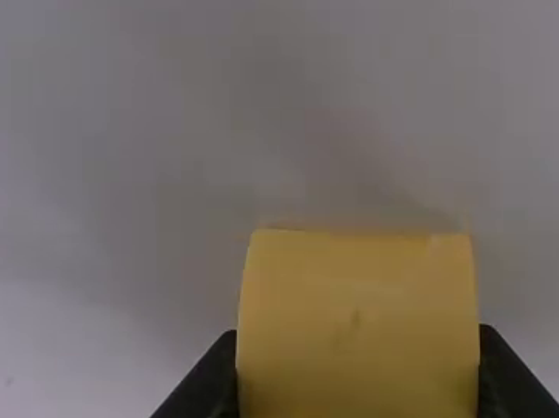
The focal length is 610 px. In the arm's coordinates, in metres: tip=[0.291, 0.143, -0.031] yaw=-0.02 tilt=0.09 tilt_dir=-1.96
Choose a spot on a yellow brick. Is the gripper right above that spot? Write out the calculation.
Yellow brick: pixel (358, 304)
Where the gripper would land: (360, 363)
Offset right in the image ≈ 0.001 m
Offset up in the image ≈ 0.018 m
Image right, in the arm's axes = (cos(yaw), sin(yaw)) = (cos(-0.02), sin(-0.02)) = (1.000, -0.020)
Image up, in the arm's axes = (-sin(yaw), cos(yaw)) = (0.020, 1.000)
Move = offset right × image right + offset up × image up = 0.001 × (1.000, -0.020) + 0.018 × (0.020, 1.000) = (0.001, 0.018) m
Target = tip + move = (0.291, 0.143) + (0.001, 0.018) = (0.292, 0.161) m
Distance to move = √(0.001² + 0.018²) = 0.018 m
Lined up (within 0.02 m)? 0.018 < 0.02, so yes
